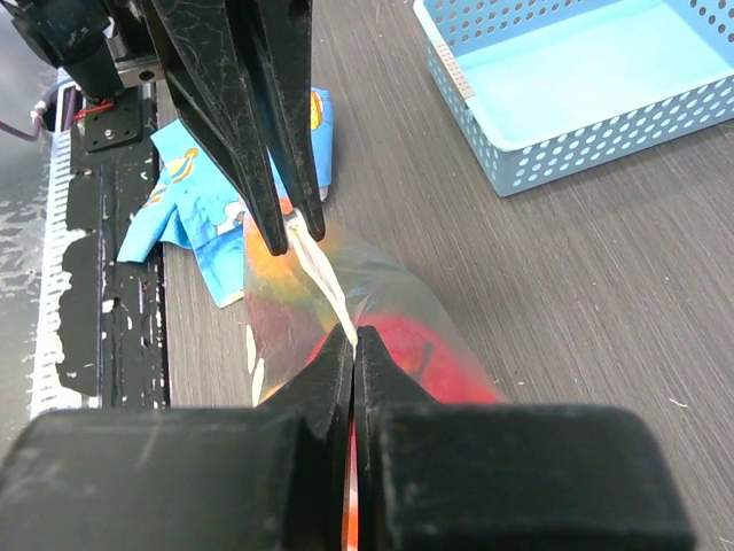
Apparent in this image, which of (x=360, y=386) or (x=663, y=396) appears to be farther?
(x=663, y=396)

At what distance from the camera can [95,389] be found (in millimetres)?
406

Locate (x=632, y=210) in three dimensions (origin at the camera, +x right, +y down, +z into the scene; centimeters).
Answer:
(24.3, -6.3, 40.0)

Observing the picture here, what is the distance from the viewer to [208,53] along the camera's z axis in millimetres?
133

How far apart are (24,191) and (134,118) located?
0.152 m

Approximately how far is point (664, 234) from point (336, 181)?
30.4 centimetres

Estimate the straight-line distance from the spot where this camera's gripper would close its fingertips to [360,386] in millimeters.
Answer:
55

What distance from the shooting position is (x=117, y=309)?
1.438 feet

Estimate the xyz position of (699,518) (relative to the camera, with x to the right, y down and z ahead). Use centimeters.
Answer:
(22.9, 16.1, 30.2)

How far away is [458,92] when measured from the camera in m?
0.384

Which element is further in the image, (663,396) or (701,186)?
(701,186)

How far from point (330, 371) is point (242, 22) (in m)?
0.114

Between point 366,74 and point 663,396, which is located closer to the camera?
point 663,396

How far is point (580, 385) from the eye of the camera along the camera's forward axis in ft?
1.140

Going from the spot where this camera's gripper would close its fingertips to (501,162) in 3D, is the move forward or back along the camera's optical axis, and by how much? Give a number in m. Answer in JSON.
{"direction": "forward", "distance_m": 0.222}

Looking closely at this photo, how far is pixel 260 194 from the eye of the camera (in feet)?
0.533

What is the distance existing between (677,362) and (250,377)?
0.343 metres

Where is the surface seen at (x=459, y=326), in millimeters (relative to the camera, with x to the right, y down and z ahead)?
(83, 39, 381)

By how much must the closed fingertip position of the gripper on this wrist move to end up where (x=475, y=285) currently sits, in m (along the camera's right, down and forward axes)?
(0.102, -0.014, 0.244)

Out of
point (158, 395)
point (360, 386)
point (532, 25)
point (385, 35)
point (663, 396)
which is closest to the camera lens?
point (360, 386)

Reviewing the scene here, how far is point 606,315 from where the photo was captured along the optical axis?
0.366 m

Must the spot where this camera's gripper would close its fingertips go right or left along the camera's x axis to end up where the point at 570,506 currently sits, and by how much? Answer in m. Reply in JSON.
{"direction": "right", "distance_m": 0.016}

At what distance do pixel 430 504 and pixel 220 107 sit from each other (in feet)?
0.464

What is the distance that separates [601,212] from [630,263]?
0.174 ft

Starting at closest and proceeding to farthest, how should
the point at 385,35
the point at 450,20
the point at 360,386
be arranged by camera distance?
the point at 360,386 < the point at 450,20 < the point at 385,35

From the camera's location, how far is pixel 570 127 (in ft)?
1.149

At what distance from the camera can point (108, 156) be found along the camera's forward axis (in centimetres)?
52.4
